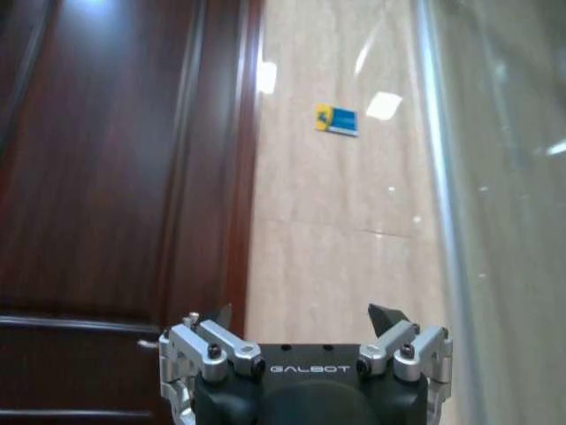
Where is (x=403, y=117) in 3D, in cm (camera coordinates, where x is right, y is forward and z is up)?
(34.7, 83.4, 21.6)

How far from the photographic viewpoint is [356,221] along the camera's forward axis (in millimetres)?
718

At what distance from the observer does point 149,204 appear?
745 mm

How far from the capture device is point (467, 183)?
746 mm

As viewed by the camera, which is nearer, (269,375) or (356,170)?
(269,375)

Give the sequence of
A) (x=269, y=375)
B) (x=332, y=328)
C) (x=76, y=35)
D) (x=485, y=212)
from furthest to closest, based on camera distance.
(x=76, y=35) → (x=485, y=212) → (x=332, y=328) → (x=269, y=375)

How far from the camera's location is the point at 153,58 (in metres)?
0.863

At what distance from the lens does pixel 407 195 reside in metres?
0.765

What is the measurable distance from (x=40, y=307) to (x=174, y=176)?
370 millimetres

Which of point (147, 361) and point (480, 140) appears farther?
point (480, 140)

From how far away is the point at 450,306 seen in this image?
2.283 feet

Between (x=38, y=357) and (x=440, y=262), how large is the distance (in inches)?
37.36

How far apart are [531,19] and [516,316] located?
33.53 inches

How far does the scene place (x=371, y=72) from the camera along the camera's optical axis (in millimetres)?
861

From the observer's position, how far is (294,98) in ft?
2.578

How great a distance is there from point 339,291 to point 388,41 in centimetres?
63.5

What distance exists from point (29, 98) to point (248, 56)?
23.29 inches

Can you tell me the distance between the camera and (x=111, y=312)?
0.665 metres

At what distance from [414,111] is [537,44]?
1.917 ft

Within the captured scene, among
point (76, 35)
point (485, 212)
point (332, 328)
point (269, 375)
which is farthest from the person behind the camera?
point (76, 35)

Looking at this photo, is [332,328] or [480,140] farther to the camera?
[480,140]

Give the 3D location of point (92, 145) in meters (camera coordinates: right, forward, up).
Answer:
(-0.513, 0.763, 0.141)

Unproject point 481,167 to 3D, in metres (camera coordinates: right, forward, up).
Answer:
(0.561, 0.811, 0.104)
